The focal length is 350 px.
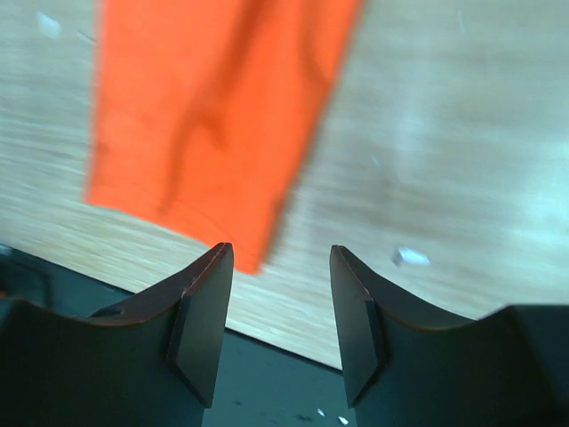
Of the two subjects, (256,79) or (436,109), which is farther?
(256,79)

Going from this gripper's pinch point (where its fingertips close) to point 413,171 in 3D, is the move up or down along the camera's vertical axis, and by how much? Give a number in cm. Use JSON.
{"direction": "up", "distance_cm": 4.2}

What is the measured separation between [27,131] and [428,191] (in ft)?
1.200

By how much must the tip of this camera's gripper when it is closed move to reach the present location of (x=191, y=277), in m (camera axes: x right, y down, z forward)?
(-0.025, 0.001, -0.046)

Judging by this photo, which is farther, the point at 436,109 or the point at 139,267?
the point at 139,267

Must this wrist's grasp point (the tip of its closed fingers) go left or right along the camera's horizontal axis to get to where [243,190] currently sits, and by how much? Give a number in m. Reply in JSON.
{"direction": "left", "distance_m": 0.025}

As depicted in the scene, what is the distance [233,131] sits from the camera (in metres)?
0.229

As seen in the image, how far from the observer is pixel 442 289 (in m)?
0.206

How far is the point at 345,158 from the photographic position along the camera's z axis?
215 millimetres

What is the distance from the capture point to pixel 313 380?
0.833 ft

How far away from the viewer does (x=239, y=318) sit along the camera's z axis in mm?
273

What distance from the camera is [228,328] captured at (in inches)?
11.06

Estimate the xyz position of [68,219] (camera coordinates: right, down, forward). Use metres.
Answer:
(-0.210, 0.006, 0.335)

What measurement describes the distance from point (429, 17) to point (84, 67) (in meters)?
0.267

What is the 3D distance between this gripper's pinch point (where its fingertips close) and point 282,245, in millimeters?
95

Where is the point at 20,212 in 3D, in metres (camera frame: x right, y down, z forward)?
(-0.282, -0.001, 0.365)

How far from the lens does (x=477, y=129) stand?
0.183m

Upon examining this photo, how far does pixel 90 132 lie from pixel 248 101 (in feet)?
0.551

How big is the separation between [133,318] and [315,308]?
0.610ft

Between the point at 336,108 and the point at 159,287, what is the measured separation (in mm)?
157

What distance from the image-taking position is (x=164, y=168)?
0.262 meters

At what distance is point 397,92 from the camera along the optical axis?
19.6 centimetres

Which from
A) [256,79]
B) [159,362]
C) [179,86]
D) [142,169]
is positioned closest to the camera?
[159,362]

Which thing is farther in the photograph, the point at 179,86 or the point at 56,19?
the point at 56,19

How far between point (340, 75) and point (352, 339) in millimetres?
158

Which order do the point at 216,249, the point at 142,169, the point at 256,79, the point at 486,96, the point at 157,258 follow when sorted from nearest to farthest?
1. the point at 216,249
2. the point at 486,96
3. the point at 256,79
4. the point at 142,169
5. the point at 157,258

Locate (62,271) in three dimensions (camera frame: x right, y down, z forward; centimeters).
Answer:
(-22.8, 6.0, 35.2)
